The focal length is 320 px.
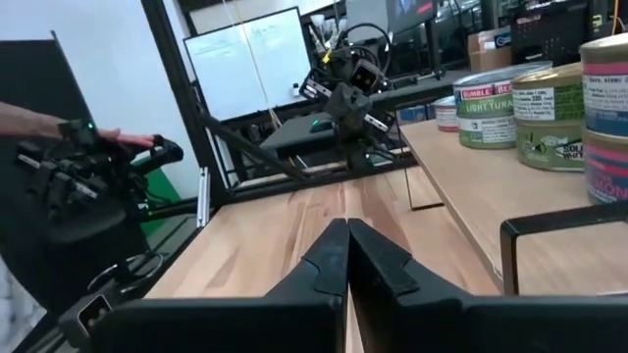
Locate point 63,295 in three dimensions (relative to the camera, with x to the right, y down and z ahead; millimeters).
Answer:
(-1626, 749, 2002)

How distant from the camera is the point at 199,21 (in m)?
3.169

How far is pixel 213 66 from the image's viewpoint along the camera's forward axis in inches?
122.89

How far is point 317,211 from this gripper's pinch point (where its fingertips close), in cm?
53.3

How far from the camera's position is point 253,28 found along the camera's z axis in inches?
119.15

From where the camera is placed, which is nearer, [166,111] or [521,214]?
[521,214]

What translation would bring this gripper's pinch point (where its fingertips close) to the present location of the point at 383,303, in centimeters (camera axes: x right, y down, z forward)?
(0.3, 0.8, -4.3)

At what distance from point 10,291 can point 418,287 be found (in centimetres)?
254.6

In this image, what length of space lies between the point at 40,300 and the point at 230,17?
9.023ft

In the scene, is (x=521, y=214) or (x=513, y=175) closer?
(x=521, y=214)

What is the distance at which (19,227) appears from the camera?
5.936 feet

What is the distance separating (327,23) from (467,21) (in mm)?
1341

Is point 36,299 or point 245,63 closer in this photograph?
point 36,299

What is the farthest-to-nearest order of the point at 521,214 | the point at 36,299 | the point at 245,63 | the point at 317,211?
the point at 245,63 → the point at 36,299 → the point at 317,211 → the point at 521,214

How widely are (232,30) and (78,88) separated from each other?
143.1cm

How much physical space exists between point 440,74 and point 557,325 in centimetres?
127.5

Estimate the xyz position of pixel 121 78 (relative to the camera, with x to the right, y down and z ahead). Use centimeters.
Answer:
(-154.6, -77.1, 246.5)

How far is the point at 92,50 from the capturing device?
7.631 feet

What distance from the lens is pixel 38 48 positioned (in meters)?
1.924

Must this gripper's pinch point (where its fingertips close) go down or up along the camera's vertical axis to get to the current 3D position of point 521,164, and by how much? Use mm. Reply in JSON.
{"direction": "up", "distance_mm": 30}

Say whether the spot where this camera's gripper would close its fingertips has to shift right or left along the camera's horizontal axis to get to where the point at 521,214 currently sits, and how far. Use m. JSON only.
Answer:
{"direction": "right", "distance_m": 0.112}

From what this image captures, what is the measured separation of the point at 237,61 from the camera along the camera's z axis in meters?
3.102

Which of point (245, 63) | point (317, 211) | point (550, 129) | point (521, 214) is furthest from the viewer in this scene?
point (245, 63)

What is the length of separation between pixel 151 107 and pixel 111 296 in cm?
255.5

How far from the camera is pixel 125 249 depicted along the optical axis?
7.397 ft

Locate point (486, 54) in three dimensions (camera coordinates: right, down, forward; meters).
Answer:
(1.181, -0.874, 2.241)

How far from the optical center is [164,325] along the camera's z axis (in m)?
0.036
